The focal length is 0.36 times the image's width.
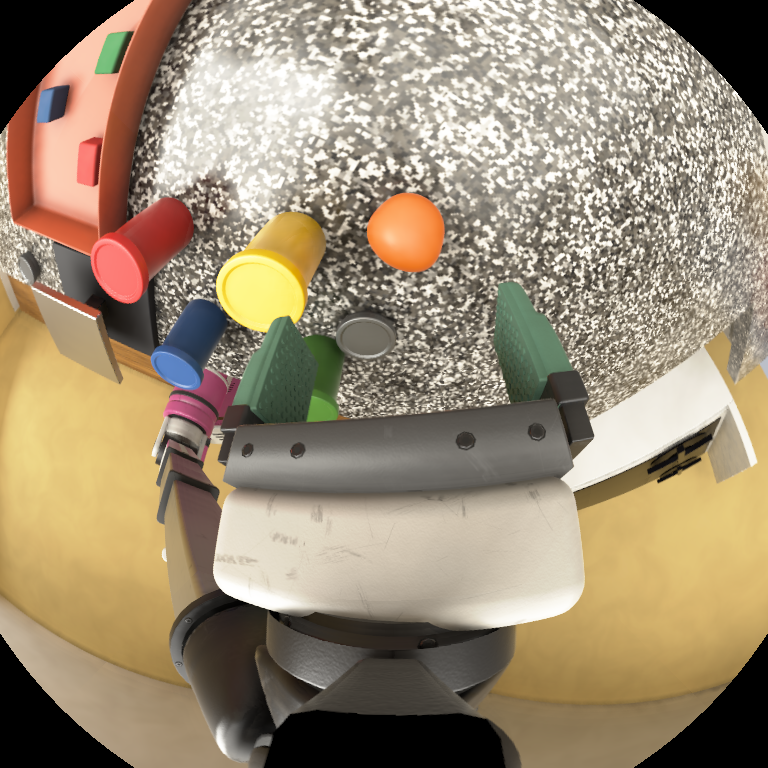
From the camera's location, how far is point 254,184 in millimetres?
164

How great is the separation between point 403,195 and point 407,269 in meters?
0.054

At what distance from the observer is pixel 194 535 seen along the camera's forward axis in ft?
0.502

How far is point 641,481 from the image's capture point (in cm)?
98.1

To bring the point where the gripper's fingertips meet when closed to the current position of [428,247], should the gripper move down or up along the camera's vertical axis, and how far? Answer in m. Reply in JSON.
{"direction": "up", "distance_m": 0.064}

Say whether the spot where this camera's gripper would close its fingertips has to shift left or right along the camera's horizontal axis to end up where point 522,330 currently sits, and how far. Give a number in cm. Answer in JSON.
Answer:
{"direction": "right", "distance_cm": 4.2}

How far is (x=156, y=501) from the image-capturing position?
1556 mm

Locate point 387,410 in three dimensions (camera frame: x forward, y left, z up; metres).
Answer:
(0.434, -0.006, -0.042)

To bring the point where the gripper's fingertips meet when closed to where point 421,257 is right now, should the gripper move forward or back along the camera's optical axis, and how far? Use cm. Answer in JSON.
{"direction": "forward", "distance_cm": 4.1}

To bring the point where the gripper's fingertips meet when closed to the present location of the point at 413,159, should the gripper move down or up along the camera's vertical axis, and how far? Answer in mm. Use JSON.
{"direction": "up", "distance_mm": 136}

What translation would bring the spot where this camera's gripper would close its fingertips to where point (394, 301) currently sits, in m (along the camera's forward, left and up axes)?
(0.137, -0.005, 0.055)

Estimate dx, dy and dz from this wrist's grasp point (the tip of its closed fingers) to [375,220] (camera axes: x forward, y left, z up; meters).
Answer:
(0.033, 0.011, 0.081)

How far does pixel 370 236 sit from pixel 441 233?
49 mm

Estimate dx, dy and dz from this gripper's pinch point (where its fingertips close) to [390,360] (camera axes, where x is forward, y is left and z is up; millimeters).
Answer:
(209, -2, 2)

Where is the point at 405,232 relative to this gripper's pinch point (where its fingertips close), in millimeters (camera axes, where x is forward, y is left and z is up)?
(29, -8, 69)

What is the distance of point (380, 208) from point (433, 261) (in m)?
0.053

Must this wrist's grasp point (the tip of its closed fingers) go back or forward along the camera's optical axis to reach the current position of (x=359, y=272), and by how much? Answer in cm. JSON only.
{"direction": "forward", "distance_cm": 11.0}

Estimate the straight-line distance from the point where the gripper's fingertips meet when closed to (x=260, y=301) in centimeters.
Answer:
10.0

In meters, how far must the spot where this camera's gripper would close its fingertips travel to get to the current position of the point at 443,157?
0.144

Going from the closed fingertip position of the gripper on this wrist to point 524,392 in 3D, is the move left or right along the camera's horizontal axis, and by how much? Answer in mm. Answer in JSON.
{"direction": "right", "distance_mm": 44}
